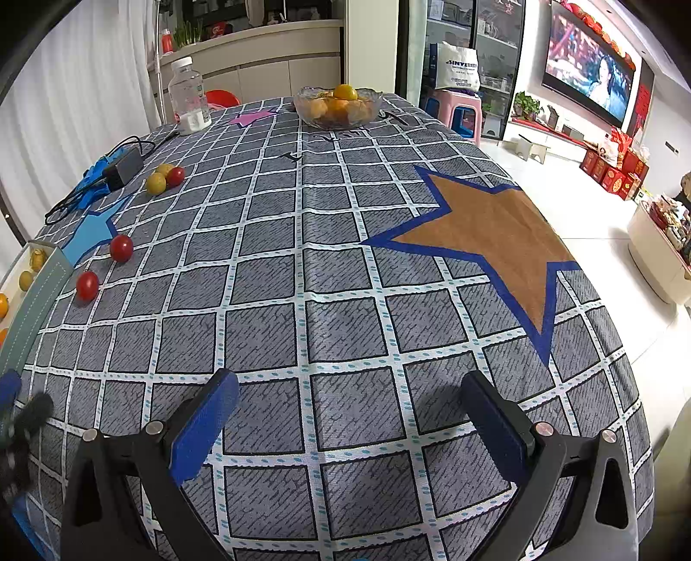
Comparing how far the spot at (198, 111) and the spot at (163, 305) are from the camera, the nearer is the spot at (163, 305).
From the lens, the spot at (300, 409) is about 10 centimeters away.
Between the spot at (449, 106) and the spot at (507, 411), the one closer to the camera is the spot at (507, 411).
A string stretched from the spot at (198, 111) to the spot at (507, 411) would measure 57 centimeters.
Out of the spot at (350, 222) and the spot at (216, 332), closest to the camera is the spot at (216, 332).
Measured in 3D, the distance from the spot at (300, 409) to the spot at (216, 332) is 6 centimeters.
distance from the spot at (163, 305) to the spot at (350, 222) is roughly 14 centimeters
